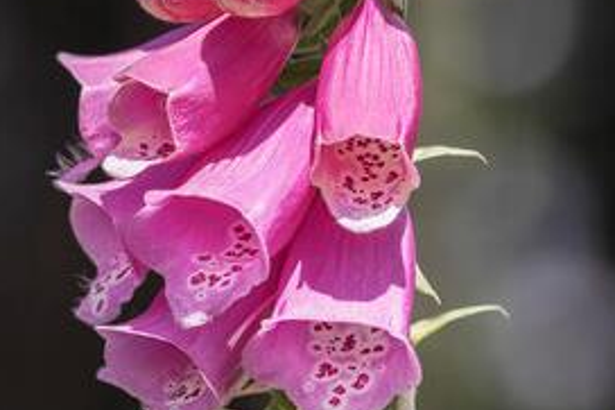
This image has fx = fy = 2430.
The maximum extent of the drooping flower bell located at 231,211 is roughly five centimetres.
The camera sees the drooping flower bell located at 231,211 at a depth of forty-three centimetres.
